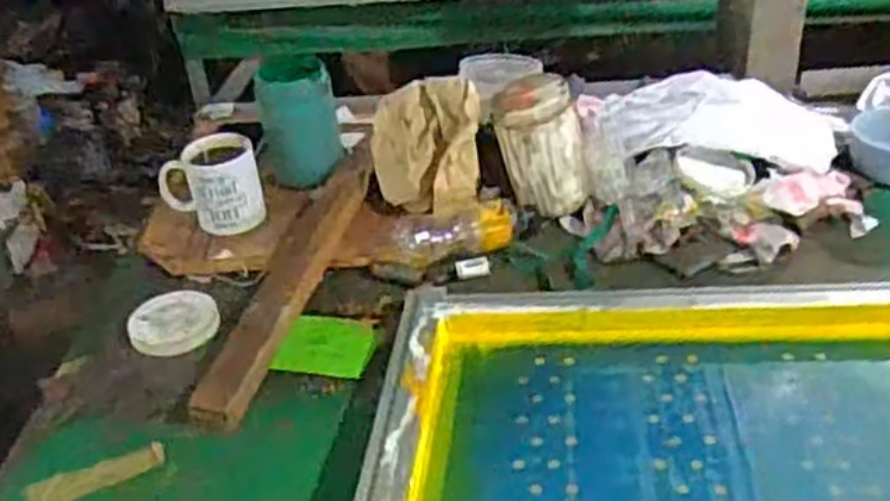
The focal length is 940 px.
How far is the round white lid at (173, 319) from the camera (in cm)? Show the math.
Edge pixels: (126, 323), (220, 323)
Actual size ≈ 9.9 cm
Size in the image = 220 − 126 = 94 px
Depth = focal length × actual size ÷ size in the image = 940 × 9.9 ÷ 94 = 99.0 cm
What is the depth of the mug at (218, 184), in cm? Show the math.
Edge pixels: (157, 185), (262, 185)
Actual size ≈ 12.5 cm
Size in the image = 262 − 157 = 105 px
Depth = focal length × actual size ÷ size in the image = 940 × 12.5 ÷ 105 = 111.9 cm
